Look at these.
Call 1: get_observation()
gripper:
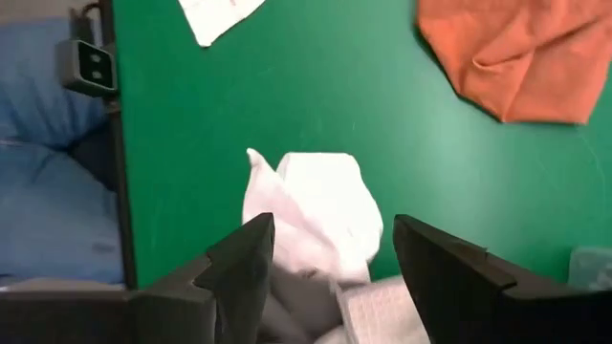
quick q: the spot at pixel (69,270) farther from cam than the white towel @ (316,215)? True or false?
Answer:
True
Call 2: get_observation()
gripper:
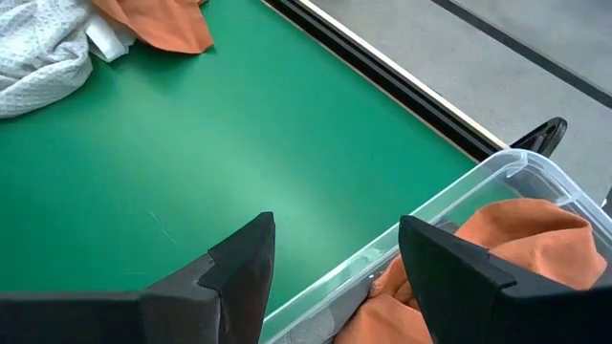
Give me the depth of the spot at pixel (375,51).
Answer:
It's 16.5 inches away.
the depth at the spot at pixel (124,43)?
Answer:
Depth: 15.6 inches.
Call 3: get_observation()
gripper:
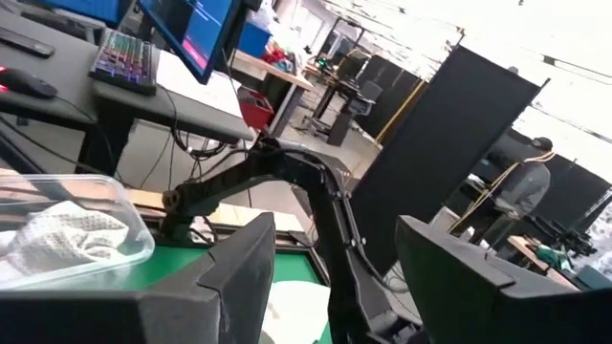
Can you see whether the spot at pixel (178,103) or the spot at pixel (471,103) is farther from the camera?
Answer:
The spot at pixel (471,103), I'd say.
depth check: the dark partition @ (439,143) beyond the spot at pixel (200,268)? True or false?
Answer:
True
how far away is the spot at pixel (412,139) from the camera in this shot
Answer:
Roughly 78.4 inches.
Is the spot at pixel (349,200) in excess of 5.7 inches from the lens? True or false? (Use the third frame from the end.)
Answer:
True
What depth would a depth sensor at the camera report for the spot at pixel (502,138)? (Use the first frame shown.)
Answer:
About 10.5 inches from the camera.
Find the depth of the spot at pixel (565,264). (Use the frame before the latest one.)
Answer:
About 7.8 inches from the camera.
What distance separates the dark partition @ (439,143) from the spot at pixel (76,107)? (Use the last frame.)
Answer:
Close to 70.4 inches.
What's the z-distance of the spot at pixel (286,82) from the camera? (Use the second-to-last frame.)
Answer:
It's roughly 15.9 inches from the lens.
